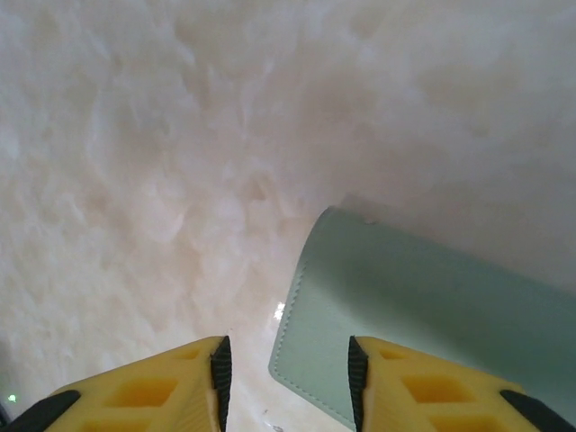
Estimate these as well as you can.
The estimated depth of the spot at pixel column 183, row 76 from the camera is 18 centimeters.
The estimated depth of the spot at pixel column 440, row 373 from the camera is 7 centimeters.
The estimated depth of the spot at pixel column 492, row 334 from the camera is 10 centimeters.
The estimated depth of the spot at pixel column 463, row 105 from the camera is 12 centimeters.
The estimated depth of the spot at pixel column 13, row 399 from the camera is 27 centimeters.
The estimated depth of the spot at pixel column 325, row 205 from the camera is 15 centimeters.
